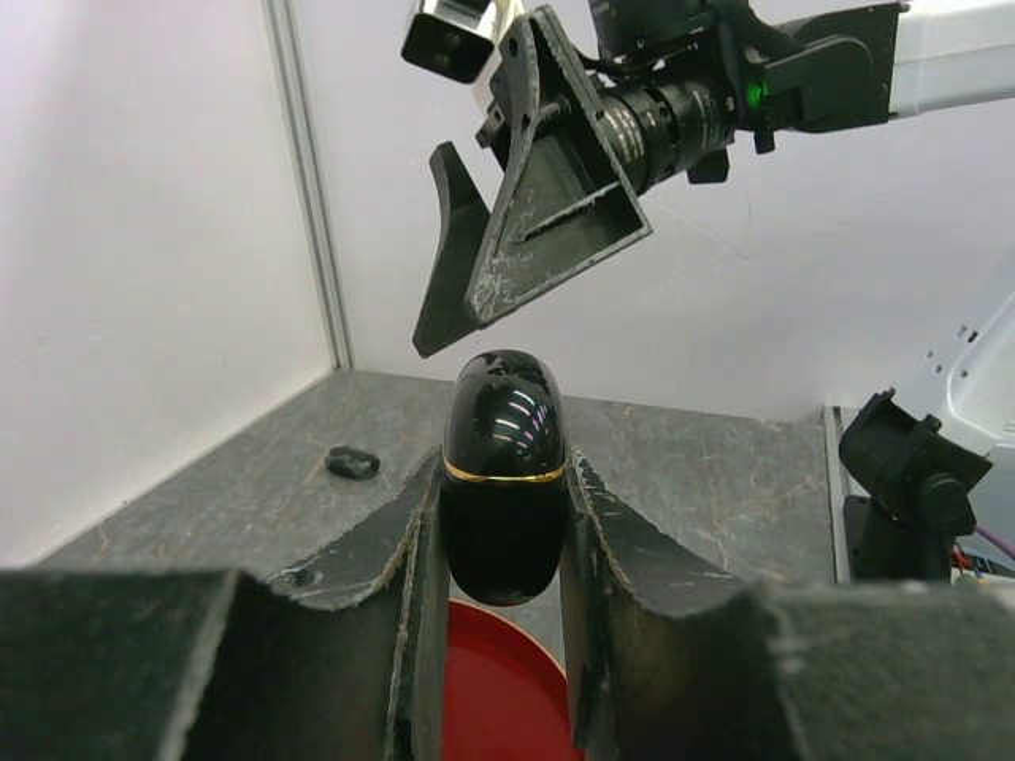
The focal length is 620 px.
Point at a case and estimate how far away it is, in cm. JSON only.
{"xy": [503, 420], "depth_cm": 10.9}
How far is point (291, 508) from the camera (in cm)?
65.3
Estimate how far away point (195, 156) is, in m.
0.75
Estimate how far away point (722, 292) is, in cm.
76.6
